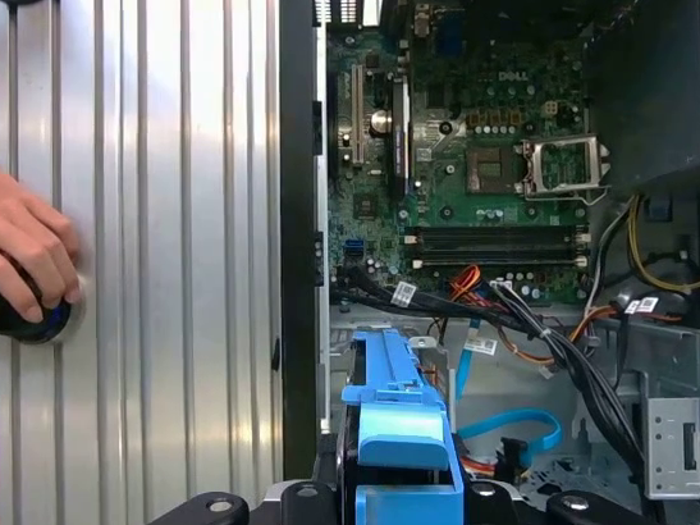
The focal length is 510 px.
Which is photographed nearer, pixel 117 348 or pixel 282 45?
pixel 282 45

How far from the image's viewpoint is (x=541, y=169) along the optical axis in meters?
0.44

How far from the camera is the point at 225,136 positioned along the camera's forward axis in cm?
46.5

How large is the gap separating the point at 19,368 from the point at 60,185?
17.2 cm

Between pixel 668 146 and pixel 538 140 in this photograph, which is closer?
pixel 668 146

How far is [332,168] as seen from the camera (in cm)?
44.4

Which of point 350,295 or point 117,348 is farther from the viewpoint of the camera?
point 117,348

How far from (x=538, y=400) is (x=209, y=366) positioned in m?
0.30

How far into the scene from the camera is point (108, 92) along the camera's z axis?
464mm

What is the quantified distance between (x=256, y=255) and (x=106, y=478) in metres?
0.25

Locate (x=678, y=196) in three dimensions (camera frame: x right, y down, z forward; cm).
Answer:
(29.4, -5.9, 44.8)

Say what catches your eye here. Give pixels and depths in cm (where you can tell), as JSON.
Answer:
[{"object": "round black knob", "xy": [44, 325], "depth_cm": 42.9}, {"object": "blue cable", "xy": [552, 433]}]

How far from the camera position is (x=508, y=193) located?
44.5 cm

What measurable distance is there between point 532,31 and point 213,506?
1.343 ft

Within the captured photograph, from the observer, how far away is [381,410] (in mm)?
121

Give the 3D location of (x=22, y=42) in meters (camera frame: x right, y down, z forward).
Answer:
(-0.303, -0.203, 0.467)

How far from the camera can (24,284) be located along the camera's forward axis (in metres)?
0.40

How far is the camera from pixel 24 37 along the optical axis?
1.532 feet
